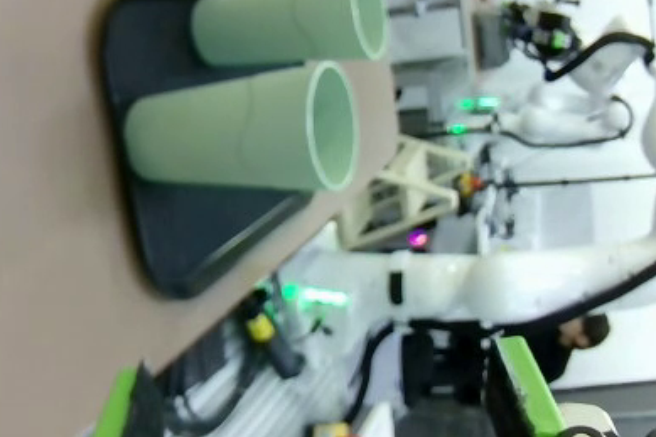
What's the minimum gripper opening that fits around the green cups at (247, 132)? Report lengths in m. 0.075m
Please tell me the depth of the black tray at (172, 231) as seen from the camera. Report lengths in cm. 50.5cm
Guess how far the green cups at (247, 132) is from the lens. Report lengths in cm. 40.1cm
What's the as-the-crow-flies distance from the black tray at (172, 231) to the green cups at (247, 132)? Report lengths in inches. 5.8in
